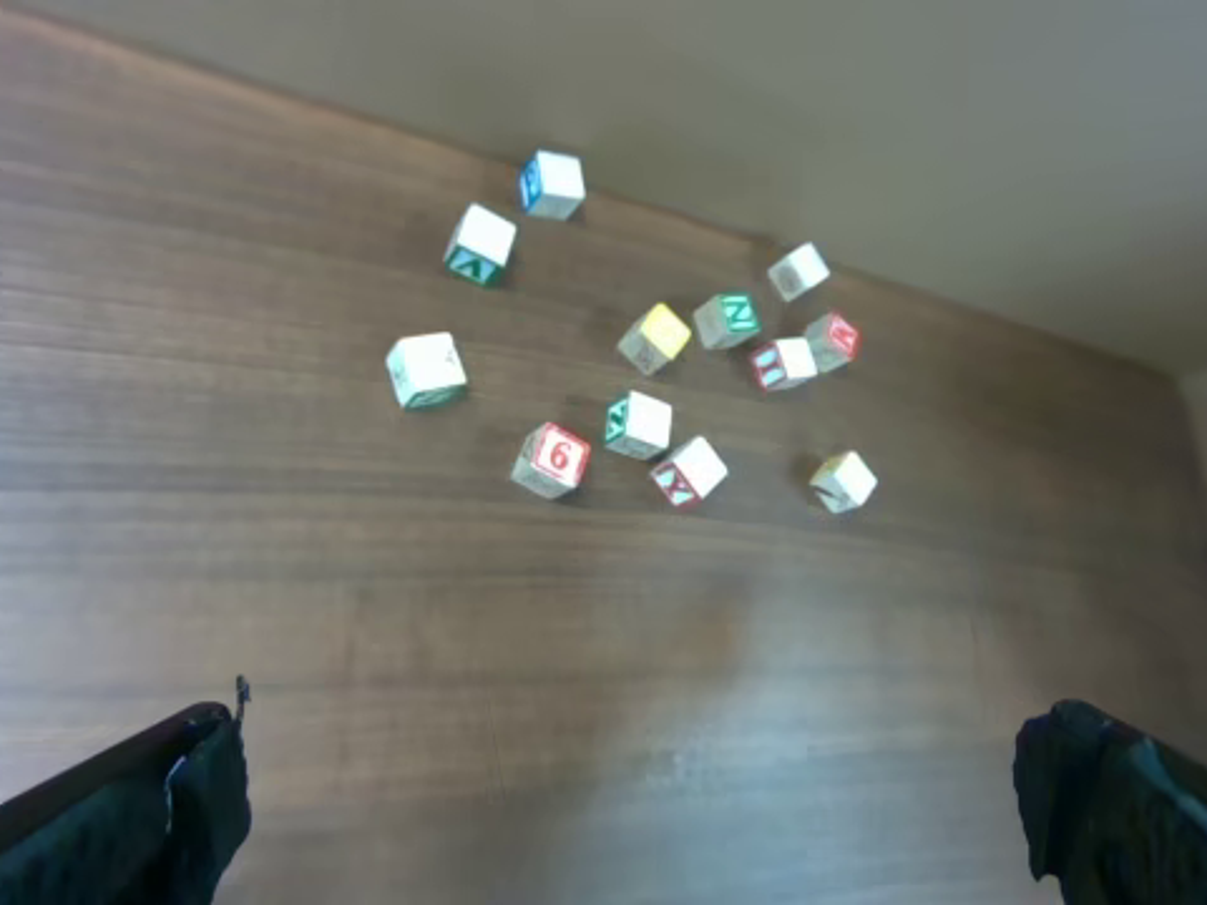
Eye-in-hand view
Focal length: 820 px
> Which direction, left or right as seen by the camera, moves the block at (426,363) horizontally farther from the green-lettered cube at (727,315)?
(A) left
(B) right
A
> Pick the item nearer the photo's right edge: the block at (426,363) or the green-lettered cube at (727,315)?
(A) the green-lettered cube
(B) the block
A
